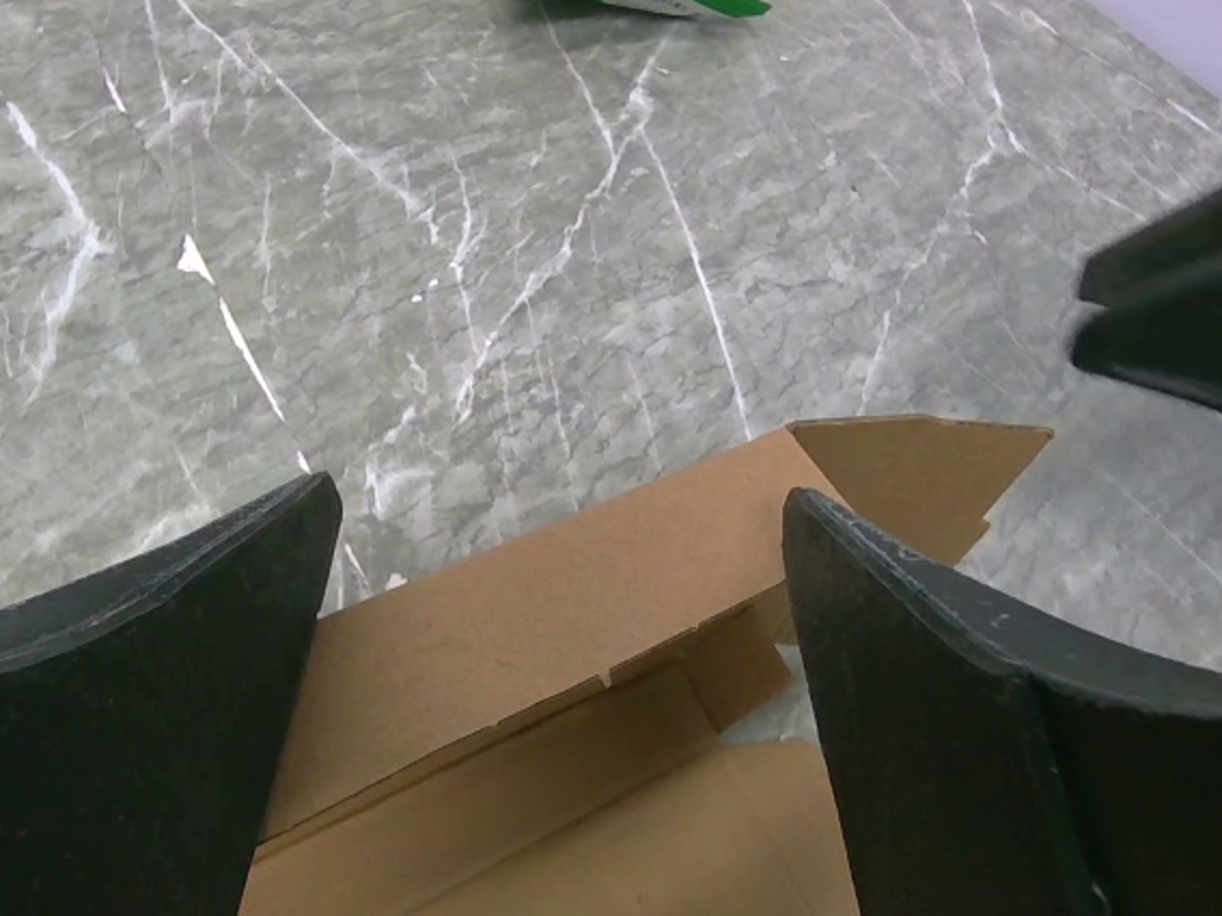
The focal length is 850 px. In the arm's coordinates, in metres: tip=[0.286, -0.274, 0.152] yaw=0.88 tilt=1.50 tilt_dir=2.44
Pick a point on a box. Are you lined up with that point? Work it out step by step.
Box: at (503, 748)
Going straight down, the gripper lands at: (550, 525)
Gap right in the picture ≈ 0.003 m
Gap up in the picture ≈ -0.009 m
Picture right, in the arm's axes = (cos(yaw), sin(yaw)) = (cos(0.88), sin(0.88)) = (0.637, 0.771)
Picture up, in the arm's axes = (-sin(yaw), cos(yaw)) = (-0.771, 0.637)
Move = gap right × picture right + gap up × picture up = 0.003 × (0.637, 0.771) + (-0.009) × (-0.771, 0.637) = (0.009, -0.003) m
New position = tip + move = (0.286, -0.274) + (0.009, -0.003) = (0.295, -0.277) m
Length of the move = √(0.009² + (-0.003)²) = 0.009 m
Lined up (within 0.02 m)? 0.009 < 0.02, so yes
